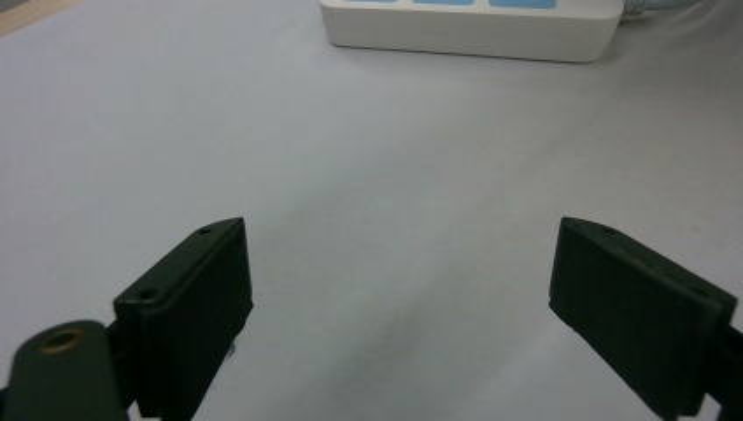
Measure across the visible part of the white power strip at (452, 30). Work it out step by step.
Real size ≈ 16.0 cm
Opposite edges: (328, 30), (614, 30)
Apparent size = 614 − 328 = 286 px
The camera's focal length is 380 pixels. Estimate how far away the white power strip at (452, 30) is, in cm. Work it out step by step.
Distance = focal length × real size / apparent size = 380 × 16.0 / 286 = 21.3 cm
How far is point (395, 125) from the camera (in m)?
0.209
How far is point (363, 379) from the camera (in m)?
0.144
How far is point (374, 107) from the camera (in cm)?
21.8
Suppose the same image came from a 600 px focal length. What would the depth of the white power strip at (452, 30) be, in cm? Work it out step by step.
Distance = focal length × real size / apparent size = 600 × 16.0 / 286 = 33.6 cm
